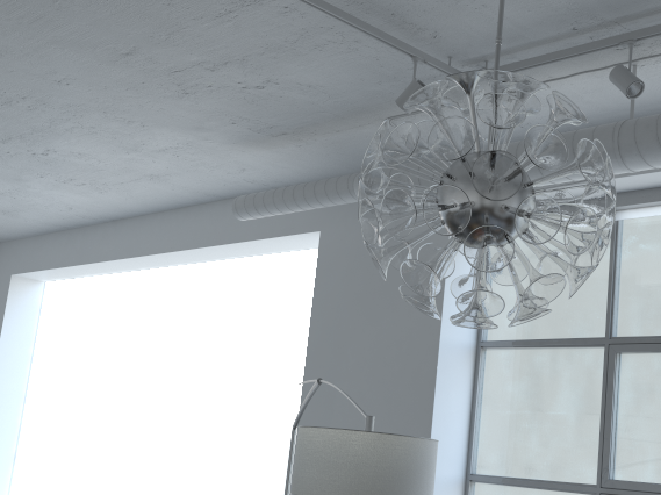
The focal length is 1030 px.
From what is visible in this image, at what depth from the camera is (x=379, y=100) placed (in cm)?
532

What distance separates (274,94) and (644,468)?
13002 millimetres

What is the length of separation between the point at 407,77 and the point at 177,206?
3.60m

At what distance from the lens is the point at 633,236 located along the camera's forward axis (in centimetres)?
1733

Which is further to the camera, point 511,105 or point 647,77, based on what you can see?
point 647,77

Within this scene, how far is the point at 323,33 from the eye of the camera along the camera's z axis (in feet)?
15.0

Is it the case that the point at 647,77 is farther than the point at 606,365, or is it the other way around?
the point at 606,365

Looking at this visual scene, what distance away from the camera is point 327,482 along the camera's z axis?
2.94 meters

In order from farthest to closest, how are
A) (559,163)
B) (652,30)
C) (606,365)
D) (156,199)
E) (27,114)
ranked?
(156,199) > (27,114) > (606,365) > (652,30) > (559,163)

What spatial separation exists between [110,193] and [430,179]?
20.1 ft

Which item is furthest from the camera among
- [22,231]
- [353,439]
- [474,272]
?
[22,231]

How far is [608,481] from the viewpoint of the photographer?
5166mm

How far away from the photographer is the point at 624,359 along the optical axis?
1671 centimetres

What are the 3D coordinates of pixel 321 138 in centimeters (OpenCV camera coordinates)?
(-5, -64, 606)

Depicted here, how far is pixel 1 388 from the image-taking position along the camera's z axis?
1011 centimetres

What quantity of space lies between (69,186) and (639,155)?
16.1 ft

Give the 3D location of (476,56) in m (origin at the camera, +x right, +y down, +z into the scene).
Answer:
(0.66, -0.86, 4.62)

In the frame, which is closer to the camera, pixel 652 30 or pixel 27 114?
pixel 652 30

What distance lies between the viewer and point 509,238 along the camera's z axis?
6.39ft

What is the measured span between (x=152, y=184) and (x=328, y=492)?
16.3 ft

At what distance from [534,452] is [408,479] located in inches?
516

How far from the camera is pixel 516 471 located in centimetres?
1514

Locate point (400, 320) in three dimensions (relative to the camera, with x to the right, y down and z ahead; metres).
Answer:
(0.42, 0.43, 6.10)
